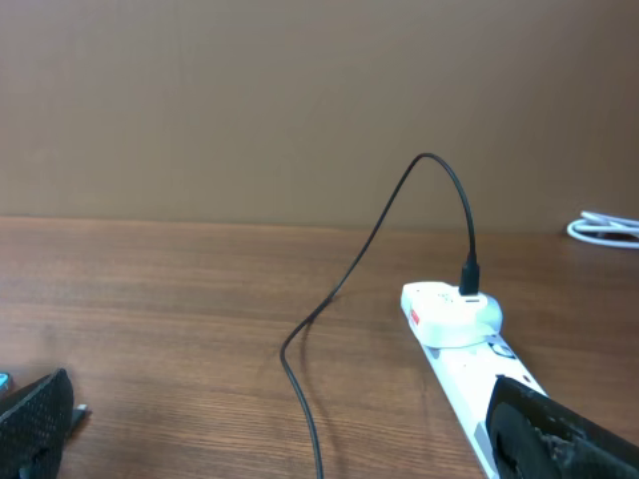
Based on this photo, what's the distance between the surface at <136, 159> and the surface at <408, 454>? Say it as you would aloud. fifty-three centimetres
From where this photo was taken, how far away is the surface at <614, 425>? Say it as you would aloud. thirty-three centimetres
From where this photo was taken, how far away is the surface at <24, 350>? Say it as you would aloud. thirty-seven centimetres
Compute the depth of the surface at <408, 454> in camera coordinates. Say it as you would aloud. thirty centimetres
Estimate how far from the lens the surface at <8, 319> is. Say it as you would aloud. forty-one centimetres
How much distance separates the camera from the surface at <136, 159>? Say it as you would aloud. sixty-two centimetres
